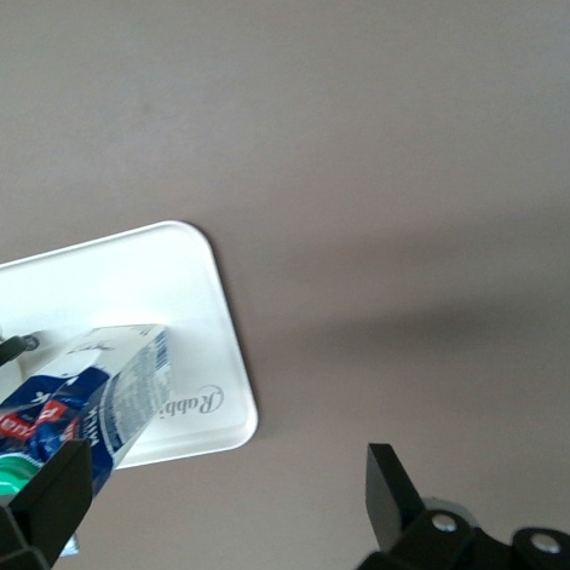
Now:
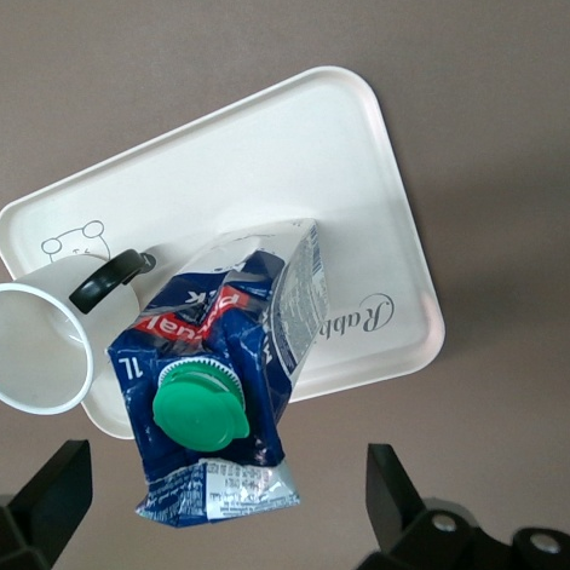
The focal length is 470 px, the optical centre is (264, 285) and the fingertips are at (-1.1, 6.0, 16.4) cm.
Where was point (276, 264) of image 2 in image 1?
[100, 379]
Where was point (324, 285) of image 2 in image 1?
[170, 375]
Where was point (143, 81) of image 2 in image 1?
[39, 207]
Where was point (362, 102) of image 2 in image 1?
[201, 249]
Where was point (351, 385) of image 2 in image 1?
[188, 454]
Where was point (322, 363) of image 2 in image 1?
[167, 435]
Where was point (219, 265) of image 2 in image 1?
[67, 370]
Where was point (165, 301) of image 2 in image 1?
[14, 401]
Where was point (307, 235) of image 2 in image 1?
[150, 342]
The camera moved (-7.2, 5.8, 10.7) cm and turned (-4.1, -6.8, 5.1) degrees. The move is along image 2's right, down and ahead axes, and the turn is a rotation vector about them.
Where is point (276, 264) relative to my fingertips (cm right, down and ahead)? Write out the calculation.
Same point in image 1: (100, 379)
Lens distortion: small
Corrected for the turn = (100, 379) rotated by (4.1, 6.8, -5.1) degrees = (169, 353)
Shift in x = 169 - 276 = -107 px
Pixels from centre = 169 - 264 = -95 px
Depth = (focal length * move right - pixels from centre * move ahead) / shift = (470 * (-7.2) - (-95) * 10.7) / (-107) = (-3384 - (-1016.5)) / (-107) = -2367.5 / (-107) = 22.1 cm
Right of the camera = (x - centre x) * depth / focal length = (276 - 264) * 22.1 / 470 = 0.6 cm
Down from the camera = (y - centre y) * depth / focal length = (264 - 285) * 22.1 / 470 = -1.0 cm
Offset = (right, down, depth) - fingertips = (0.6, -1.0, 22.1) - (-1.1, 6.0, 16.4) = (1.7, -7.0, 5.7) cm
Between the fingers? no
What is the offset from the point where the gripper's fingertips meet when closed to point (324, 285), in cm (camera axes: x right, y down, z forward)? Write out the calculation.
Same point in image 1: (170, 375)
Lens distortion: small
Corrected for the turn = (170, 375) rotated by (4.1, 6.8, -5.1) degrees = (234, 345)
Shift in x = 234 - 324 = -90 px
Pixels from centre = 234 - 264 = -30 px
Depth = (focal length * move right - pixels from centre * move ahead) / shift = (470 * (-7.2) - (-30) * 10.7) / (-90) = (-3384 - (-321)) / (-90) = -3063 / (-90) = 34.0 cm
Right of the camera = (x - centre x) * depth / focal length = (324 - 264) * 34.0 / 470 = 4.3 cm
Down from the camera = (y - centre y) * depth / focal length = (285 - 285) * 34.0 / 470 = 0.0 cm
Offset = (right, down, depth) - fingertips = (4.3, 0.0, 34.0) - (-1.1, 6.0, 16.4) = (5.4, -6.0, 17.6) cm
Between the fingers? no
